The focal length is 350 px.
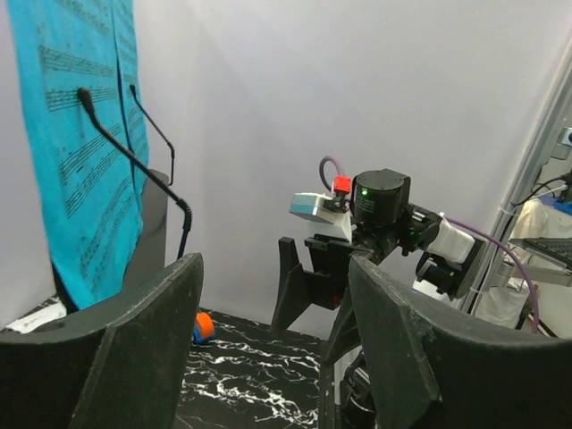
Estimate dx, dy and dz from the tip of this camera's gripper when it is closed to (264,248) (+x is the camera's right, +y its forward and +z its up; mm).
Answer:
(-39, 780, -65)

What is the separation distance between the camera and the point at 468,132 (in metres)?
0.765

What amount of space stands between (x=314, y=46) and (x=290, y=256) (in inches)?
20.86

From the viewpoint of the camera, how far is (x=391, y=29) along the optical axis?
720 millimetres

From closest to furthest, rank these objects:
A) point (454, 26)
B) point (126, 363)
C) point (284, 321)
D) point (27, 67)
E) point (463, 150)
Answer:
point (126, 363) < point (27, 67) < point (284, 321) < point (454, 26) < point (463, 150)

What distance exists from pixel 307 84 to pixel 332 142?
141 millimetres

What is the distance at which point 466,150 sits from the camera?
77.7cm

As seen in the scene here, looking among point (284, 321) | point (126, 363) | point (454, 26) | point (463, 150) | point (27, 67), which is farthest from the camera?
point (463, 150)

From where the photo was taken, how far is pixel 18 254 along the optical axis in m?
0.768

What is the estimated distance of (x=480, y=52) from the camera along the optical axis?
713 mm

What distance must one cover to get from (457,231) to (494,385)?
621 mm

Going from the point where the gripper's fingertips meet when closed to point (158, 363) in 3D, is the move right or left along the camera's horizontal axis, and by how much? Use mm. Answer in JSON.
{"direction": "left", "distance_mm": 31}

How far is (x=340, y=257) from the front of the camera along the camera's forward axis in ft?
1.318

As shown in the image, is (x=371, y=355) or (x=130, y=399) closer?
(x=130, y=399)

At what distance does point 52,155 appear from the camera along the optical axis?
126 mm

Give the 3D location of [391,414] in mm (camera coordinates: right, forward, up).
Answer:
(30, 91, -52)

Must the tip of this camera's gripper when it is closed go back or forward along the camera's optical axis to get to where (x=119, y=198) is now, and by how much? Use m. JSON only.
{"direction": "forward", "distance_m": 0.082}

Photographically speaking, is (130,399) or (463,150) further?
(463,150)

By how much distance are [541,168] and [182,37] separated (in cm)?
83.7

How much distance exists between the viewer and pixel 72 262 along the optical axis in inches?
5.54

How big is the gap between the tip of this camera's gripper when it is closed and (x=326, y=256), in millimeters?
276

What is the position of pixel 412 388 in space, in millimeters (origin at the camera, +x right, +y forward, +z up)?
(30, 77, -38)

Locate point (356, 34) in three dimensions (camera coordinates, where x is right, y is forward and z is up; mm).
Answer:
(162, 732, 385)

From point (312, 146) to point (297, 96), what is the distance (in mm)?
117

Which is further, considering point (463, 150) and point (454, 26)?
point (463, 150)

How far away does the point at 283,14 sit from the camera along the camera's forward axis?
0.741 meters
